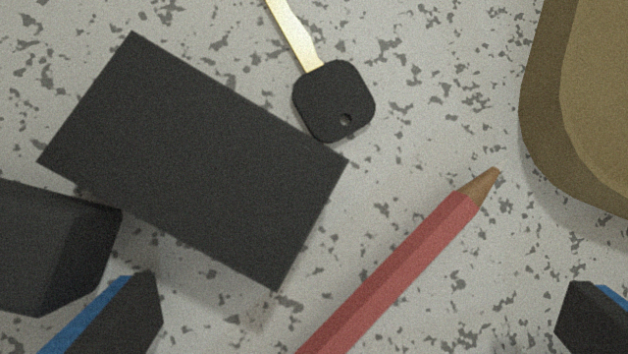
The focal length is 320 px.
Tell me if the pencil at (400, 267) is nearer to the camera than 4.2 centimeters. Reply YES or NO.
NO

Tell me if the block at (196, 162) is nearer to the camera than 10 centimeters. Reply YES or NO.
YES

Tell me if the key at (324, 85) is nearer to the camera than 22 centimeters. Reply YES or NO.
YES

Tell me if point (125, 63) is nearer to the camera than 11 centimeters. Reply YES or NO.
YES

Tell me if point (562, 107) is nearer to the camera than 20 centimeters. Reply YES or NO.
YES

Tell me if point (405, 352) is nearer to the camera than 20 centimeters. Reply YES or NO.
YES

